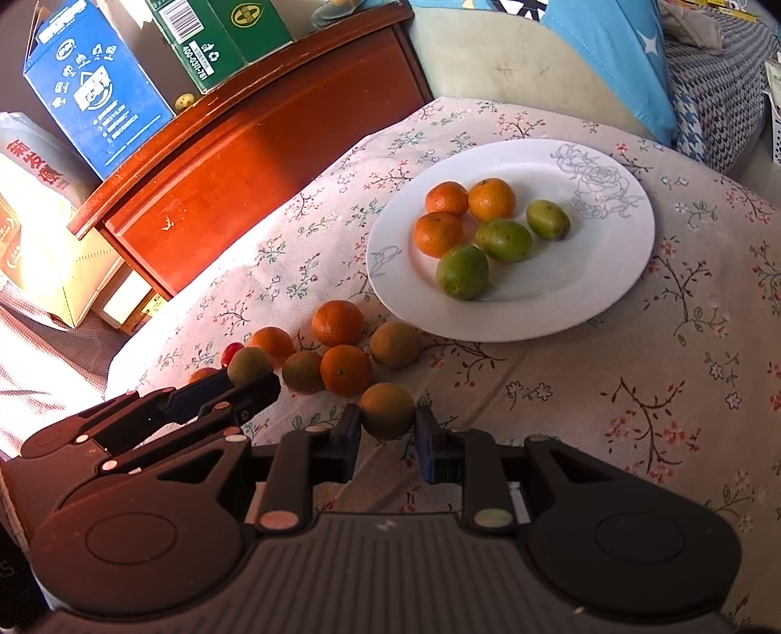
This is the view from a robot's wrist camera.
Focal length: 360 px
### Which edge of the photo, right or left, is the floral cloth at <668, 386> nearer to?
right

### If this photo were printed and then turned round through a full circle, which side would the white plate at <567, 280> be on, right or left?
right

